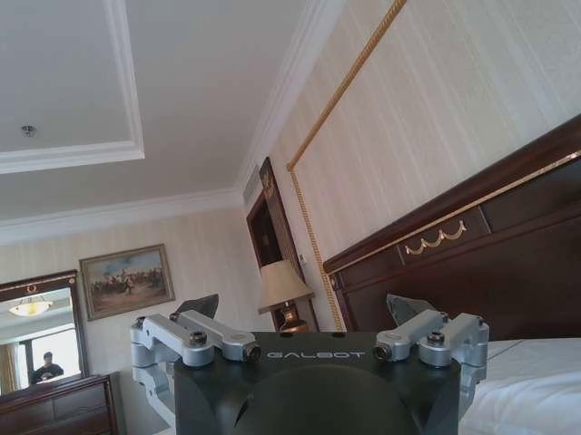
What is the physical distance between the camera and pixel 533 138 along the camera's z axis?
1.04 meters

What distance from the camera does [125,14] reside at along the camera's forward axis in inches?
68.17

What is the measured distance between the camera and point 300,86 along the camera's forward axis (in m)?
2.34

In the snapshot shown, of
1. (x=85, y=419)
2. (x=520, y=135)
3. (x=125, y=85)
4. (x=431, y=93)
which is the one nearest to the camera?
(x=520, y=135)

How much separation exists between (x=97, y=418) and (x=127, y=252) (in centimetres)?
152.6

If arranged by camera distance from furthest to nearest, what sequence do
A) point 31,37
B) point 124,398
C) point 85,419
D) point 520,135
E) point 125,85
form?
point 124,398, point 85,419, point 125,85, point 31,37, point 520,135

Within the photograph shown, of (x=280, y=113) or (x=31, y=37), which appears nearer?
(x=31, y=37)

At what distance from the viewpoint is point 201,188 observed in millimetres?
3959

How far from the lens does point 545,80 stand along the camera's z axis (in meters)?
0.99

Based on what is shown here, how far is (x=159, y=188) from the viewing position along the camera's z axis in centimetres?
365.9

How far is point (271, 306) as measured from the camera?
255.2 cm

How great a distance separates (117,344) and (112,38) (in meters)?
2.69

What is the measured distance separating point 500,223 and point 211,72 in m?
1.91

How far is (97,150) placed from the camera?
2878 mm

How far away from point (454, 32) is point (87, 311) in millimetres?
3625

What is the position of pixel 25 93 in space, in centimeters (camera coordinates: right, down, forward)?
(-160.5, -78.0, 216.8)

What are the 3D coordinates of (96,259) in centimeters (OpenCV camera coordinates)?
(-190.6, 39.7, 354.5)

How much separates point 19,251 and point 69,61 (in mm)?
2240

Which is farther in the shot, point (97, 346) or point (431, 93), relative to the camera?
point (97, 346)

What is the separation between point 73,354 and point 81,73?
2470 mm

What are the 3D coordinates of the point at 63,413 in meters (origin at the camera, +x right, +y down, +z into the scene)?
(-1.708, 1.482, 2.691)

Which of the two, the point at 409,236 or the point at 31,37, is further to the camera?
the point at 31,37

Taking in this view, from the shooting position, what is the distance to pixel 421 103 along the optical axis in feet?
4.65
